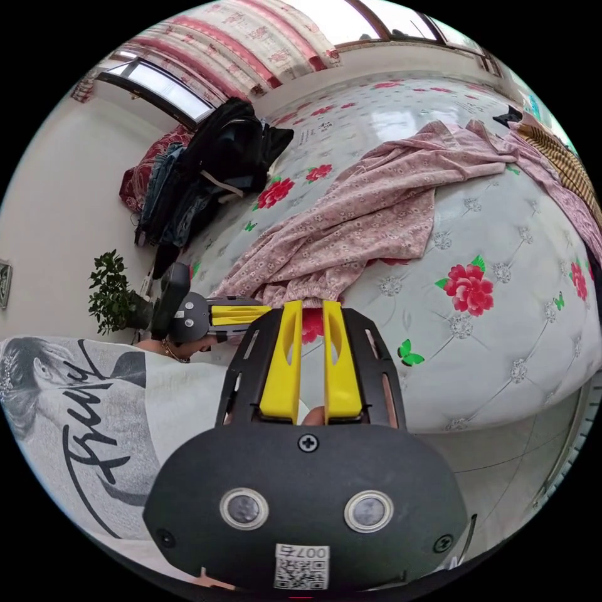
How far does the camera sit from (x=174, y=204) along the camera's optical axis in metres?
0.589

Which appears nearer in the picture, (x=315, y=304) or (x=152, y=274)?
(x=315, y=304)

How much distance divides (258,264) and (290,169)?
0.453 meters

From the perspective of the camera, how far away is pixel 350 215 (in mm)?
290

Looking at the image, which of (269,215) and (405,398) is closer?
(405,398)

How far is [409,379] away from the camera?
0.208 m

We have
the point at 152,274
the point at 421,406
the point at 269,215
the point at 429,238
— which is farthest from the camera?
the point at 152,274

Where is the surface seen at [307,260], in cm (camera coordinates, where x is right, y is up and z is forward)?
(1.2, 8.7, 32.4)

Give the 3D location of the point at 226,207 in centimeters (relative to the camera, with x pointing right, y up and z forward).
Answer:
(-35.1, 46.2, 70.4)

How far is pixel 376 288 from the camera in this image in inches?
10.72

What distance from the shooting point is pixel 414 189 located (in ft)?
0.837

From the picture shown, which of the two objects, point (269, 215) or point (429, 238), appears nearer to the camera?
point (429, 238)

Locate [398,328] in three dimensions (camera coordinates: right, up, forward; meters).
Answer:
(0.145, -0.032, 0.237)

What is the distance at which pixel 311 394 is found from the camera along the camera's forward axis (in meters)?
0.274

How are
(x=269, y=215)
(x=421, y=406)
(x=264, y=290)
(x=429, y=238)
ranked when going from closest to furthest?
(x=421, y=406) → (x=429, y=238) → (x=264, y=290) → (x=269, y=215)

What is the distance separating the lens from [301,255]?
33.4cm

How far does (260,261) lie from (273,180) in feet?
1.420

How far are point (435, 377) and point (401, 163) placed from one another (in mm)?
411

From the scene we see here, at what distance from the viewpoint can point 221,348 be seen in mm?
417

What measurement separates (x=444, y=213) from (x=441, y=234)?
54 mm

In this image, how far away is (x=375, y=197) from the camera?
26.7cm

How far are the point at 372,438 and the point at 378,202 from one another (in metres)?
0.348

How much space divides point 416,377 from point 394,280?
152 mm
